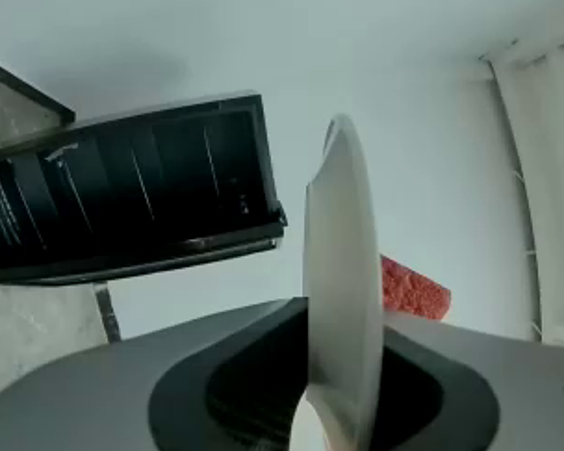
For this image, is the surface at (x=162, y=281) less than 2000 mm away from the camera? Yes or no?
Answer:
Yes
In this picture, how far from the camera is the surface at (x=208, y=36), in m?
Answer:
0.895 m
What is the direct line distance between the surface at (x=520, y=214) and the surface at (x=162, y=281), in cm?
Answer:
228.0 cm
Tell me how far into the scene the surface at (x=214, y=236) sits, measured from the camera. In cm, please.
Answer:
80.7 cm
